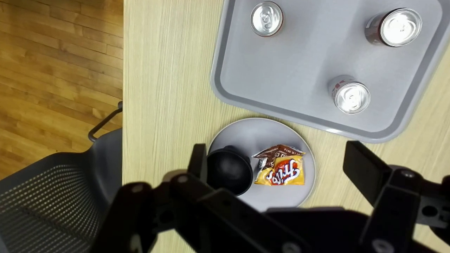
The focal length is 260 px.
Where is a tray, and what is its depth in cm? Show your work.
Position in the image: (281, 70)
Edges: (211, 71), (433, 71)
Size in the image = 433 - 211 = 222 px
True size ≈ 42.5 cm
Distance from the camera = focal length · true size / size in the image = 260 · 42.5 / 222 = 49.8 cm
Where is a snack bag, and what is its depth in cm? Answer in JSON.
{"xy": [281, 172], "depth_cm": 59.4}
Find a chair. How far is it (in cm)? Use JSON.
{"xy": [53, 186], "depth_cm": 94.0}
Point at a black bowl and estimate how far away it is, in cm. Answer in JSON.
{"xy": [230, 172], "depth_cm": 64.0}
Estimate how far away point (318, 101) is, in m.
0.55
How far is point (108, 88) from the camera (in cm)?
151.5
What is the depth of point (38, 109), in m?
1.70
